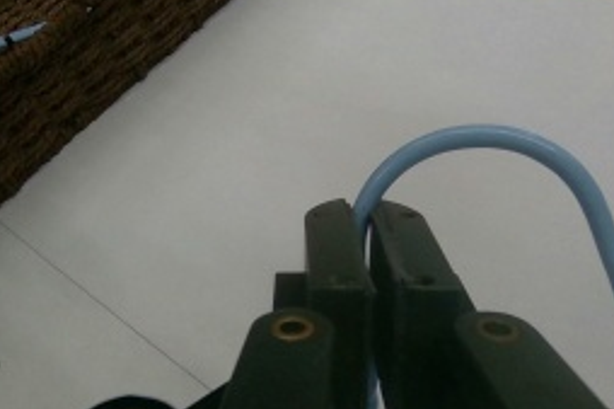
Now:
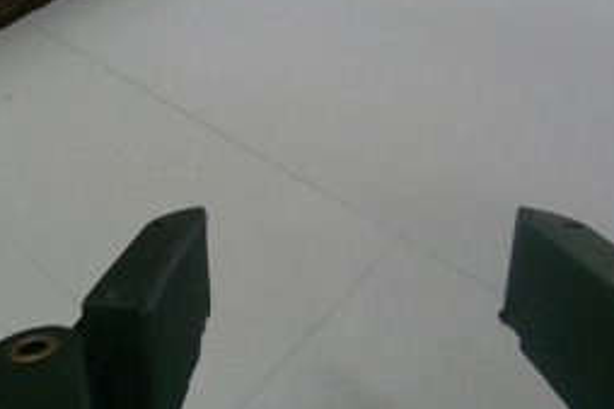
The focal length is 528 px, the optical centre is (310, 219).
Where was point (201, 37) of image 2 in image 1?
[215, 252]
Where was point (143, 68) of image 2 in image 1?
[154, 309]
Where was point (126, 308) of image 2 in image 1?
on the gripper
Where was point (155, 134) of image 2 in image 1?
out of view
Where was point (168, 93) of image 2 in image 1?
[190, 353]
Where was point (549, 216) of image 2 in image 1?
on the gripper
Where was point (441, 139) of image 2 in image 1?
out of view
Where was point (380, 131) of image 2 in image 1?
out of view
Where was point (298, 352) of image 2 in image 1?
out of view
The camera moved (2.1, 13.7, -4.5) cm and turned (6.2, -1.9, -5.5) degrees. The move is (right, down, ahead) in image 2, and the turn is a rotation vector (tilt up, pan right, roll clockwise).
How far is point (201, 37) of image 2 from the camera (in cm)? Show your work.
In image 1: (215, 252)
Lens distortion: small
Without the rotation = (215, 252) rotated by (-6.2, 1.9, 5.5) degrees = (226, 301)
Disparity in y = 301 - 37 = 264 px
Pixels from centre = 301 - 219 = 82 px
Depth = (focal length * move down - pixels from centre * move ahead) / disparity = (528 * 13.7 - 82 * (-4.5)) / 264 = (7233.6 - (-369)) / 264 = 7602.6 / 264 = 28.8 cm
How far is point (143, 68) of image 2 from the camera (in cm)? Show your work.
In image 1: (154, 309)
Lens distortion: small
Without the rotation = (154, 309) rotated by (-6.2, 1.9, 5.5) degrees = (159, 353)
Disparity in y = 353 - 68 = 285 px
Pixels from centre = 353 - 219 = 134 px
Depth = (focal length * move down - pixels from centre * move ahead) / disparity = (528 * 13.7 - 134 * (-4.5)) / 285 = (7233.6 - (-603)) / 285 = 7836.6 / 285 = 27.5 cm
